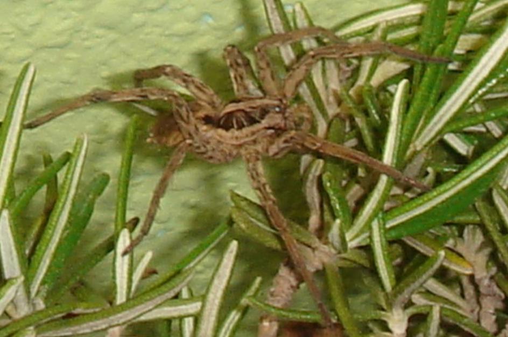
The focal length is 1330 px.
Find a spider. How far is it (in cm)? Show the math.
Pixel: (247, 123)
Endpoints: (28, 123), (441, 62)
Size in pixels = sqrt((441 - 28)^2 + (123 - 62)^2) = 417 px
Physical size ≈ 6.3 cm
Distance from the camera = focal length * physical size / size in pixels = 1330 * 6.3 / 417 = 20.1 cm
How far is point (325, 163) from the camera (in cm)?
18.1
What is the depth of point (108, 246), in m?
0.174
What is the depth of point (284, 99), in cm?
19.7
